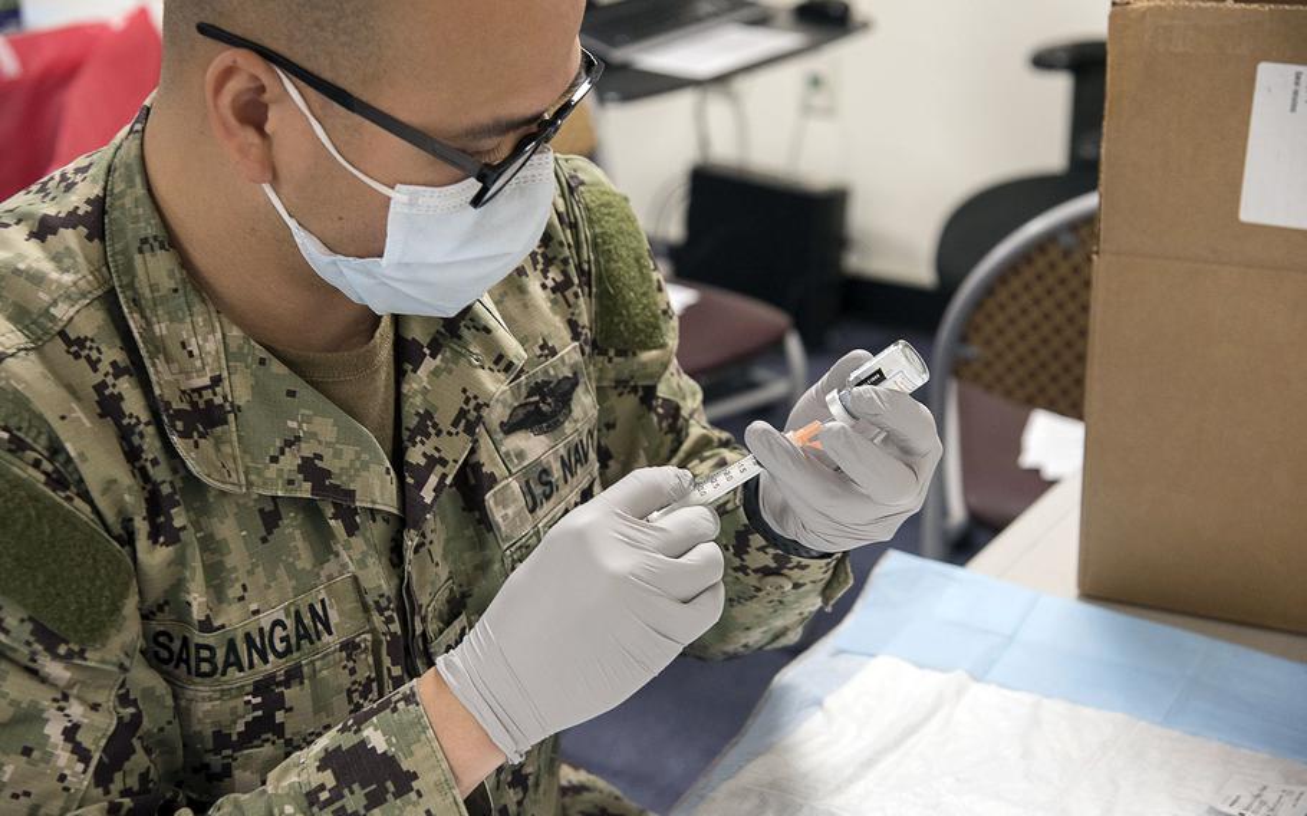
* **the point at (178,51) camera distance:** 84.3 cm
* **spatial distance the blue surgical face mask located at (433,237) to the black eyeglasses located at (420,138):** 4.8 cm
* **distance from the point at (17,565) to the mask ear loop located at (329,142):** 20.5 cm
